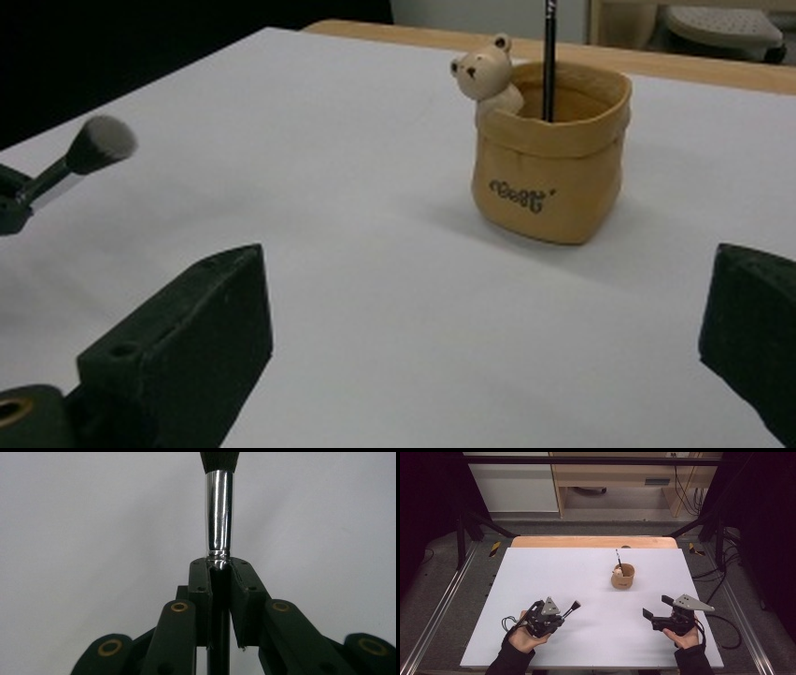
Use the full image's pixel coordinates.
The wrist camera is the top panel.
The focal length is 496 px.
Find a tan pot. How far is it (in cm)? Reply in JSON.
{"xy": [551, 153], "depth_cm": 23.3}
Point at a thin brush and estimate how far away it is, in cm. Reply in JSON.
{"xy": [549, 37], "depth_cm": 26.8}
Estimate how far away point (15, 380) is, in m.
0.26
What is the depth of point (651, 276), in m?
0.25
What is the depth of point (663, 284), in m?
0.24
